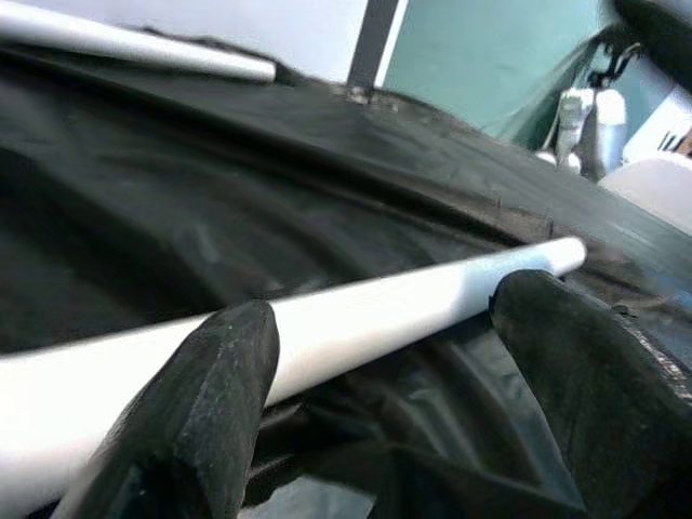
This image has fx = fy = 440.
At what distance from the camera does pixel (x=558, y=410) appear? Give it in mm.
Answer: 78 millimetres
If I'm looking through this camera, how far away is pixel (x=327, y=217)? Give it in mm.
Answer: 296 millimetres
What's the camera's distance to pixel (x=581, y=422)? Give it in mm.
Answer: 71 millimetres
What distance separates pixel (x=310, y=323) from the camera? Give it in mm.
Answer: 125 millimetres
